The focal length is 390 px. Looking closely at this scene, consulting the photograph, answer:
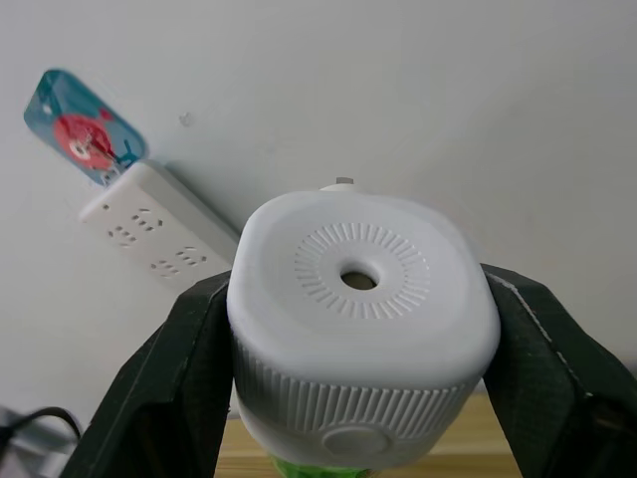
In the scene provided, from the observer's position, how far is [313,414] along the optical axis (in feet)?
0.238

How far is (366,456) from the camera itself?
0.269 feet

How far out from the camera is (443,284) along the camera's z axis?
80 millimetres

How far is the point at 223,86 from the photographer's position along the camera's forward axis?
0.251m

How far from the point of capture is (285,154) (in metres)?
0.274

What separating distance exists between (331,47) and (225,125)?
91 millimetres

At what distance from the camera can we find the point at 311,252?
0.289 feet

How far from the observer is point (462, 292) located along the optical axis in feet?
0.256

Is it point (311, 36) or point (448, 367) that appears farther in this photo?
point (311, 36)

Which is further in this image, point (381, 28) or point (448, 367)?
point (381, 28)

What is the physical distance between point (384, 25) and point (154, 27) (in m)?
0.139

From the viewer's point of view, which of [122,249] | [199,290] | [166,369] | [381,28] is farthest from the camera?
[122,249]

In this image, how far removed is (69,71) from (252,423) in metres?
0.284

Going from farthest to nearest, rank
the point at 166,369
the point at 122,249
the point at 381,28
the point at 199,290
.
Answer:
the point at 122,249 → the point at 381,28 → the point at 199,290 → the point at 166,369

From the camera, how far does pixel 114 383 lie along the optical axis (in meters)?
0.060

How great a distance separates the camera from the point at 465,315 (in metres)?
0.074

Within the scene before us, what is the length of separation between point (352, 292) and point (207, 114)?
0.225 m

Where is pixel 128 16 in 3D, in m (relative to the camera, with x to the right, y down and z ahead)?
(-0.116, -0.136, 0.234)

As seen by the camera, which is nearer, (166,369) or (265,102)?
(166,369)

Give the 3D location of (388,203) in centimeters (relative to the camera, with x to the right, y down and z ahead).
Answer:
(1.8, -0.9, 10.2)

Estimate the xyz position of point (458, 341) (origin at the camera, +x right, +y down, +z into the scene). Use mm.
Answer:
(25, 18, 70)

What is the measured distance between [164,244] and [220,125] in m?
0.102

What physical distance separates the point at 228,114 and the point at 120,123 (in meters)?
0.086
